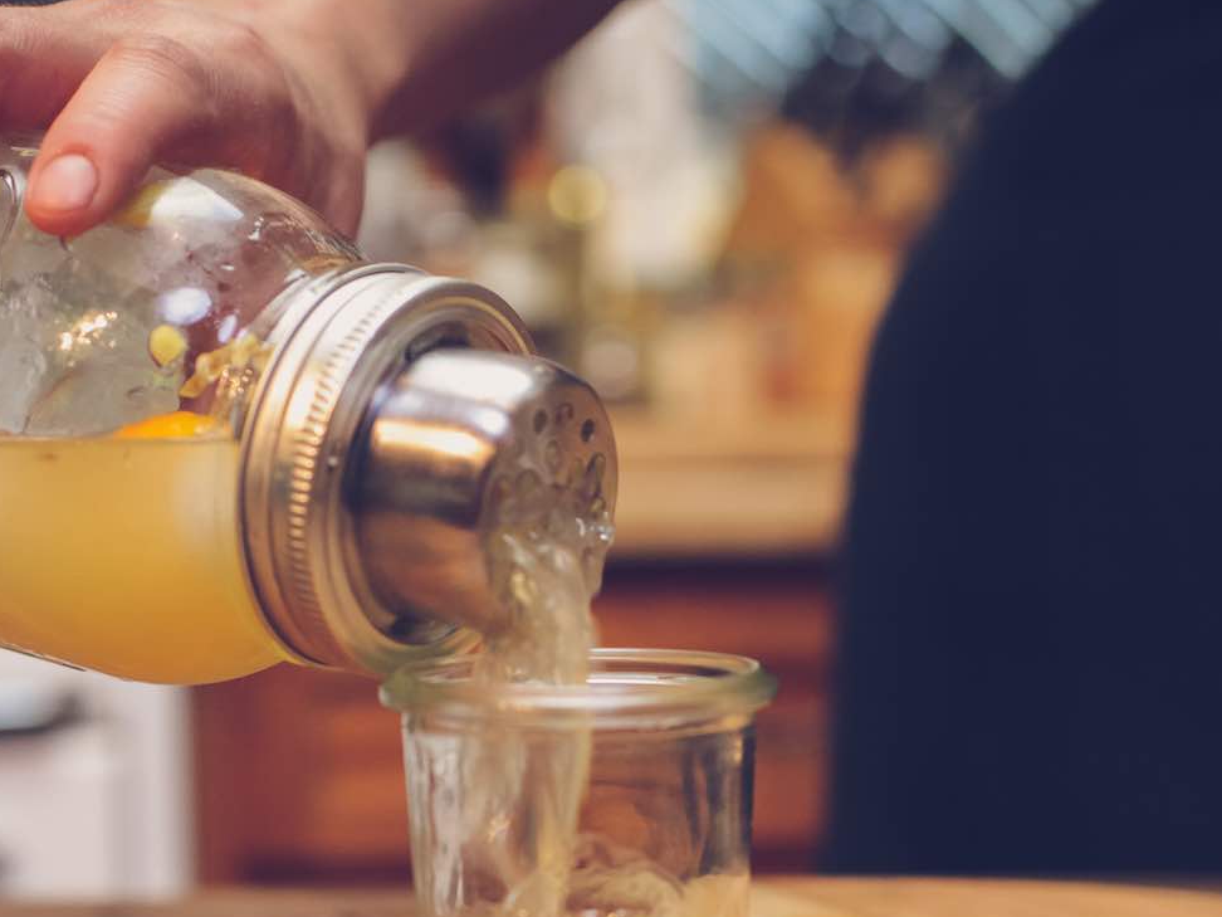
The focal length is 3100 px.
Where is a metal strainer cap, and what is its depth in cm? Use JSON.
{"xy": [395, 462], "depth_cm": 52.5}
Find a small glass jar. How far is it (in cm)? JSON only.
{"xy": [582, 901], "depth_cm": 53.9}
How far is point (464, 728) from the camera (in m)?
0.53
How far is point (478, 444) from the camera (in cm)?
52.1
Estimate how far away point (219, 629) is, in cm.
56.0
